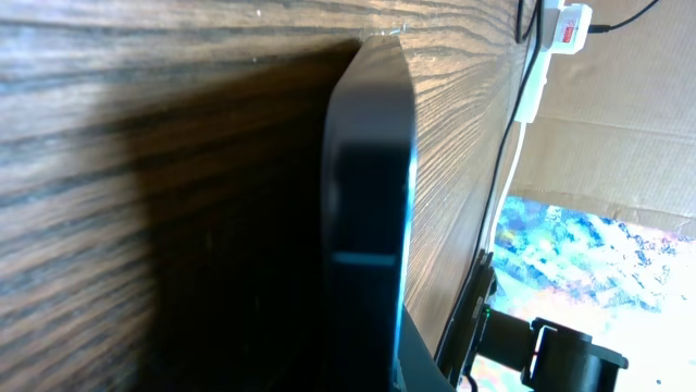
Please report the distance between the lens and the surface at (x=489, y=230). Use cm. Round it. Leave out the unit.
56
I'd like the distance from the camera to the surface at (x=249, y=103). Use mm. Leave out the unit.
61
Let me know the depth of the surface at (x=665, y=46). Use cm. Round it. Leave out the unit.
68
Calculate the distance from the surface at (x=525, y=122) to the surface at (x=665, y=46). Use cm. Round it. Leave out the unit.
43
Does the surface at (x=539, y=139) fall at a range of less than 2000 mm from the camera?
Yes
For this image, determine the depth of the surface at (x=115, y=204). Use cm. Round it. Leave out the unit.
5
